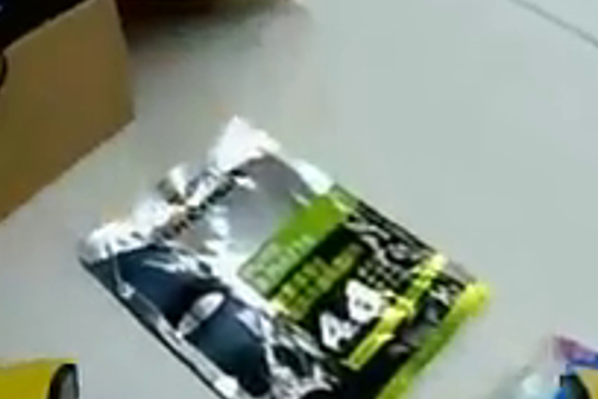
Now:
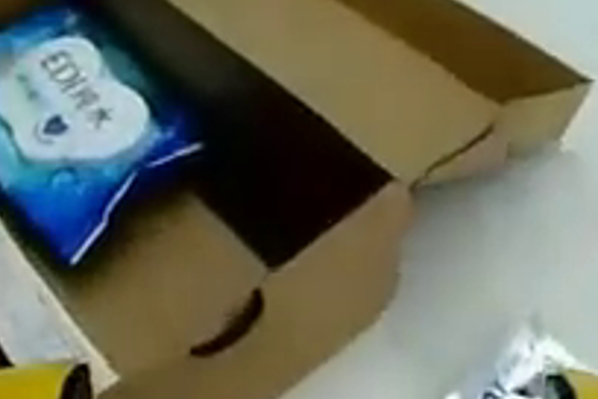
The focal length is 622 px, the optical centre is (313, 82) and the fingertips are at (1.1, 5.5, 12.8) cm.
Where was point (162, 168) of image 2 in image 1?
out of view
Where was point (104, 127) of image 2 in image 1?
out of view
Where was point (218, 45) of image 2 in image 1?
out of view
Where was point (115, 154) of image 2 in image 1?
out of view
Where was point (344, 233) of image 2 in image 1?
[66, 26]
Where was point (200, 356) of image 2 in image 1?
out of view
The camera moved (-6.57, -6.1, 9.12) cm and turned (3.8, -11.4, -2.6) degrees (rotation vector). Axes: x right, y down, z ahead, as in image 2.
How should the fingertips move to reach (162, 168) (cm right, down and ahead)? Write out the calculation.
Same point in image 1: out of view, so can't triangulate
Depth ≈ 29.2 cm
Right of the camera ≈ -7.3 cm
Down from the camera ≈ 4.1 cm
Offset = (right, down, depth) - fingertips = (-7.3, 4.1, 29.2) - (1.1, 5.5, 12.8) = (-8.4, -1.4, 16.4) cm
Between the fingers? no
